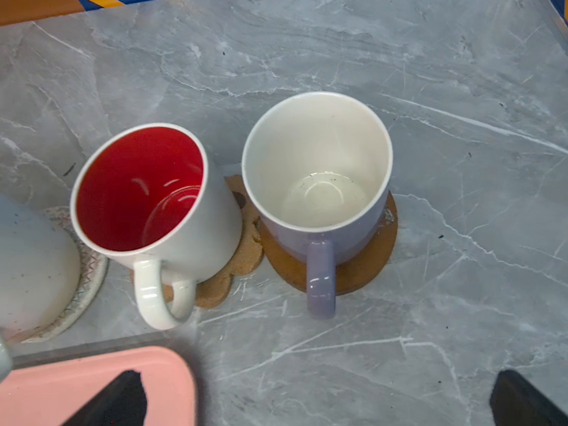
Looking down the gripper's axis, the fingertips are behind the red-inside cup by 17.2 cm.
The brown coaster seen at (356, 272) sits 16.2 cm from the gripper's fingertips.
The left/right gap between the gripper fingers and the red-inside cup measures 13.5 cm to the left.
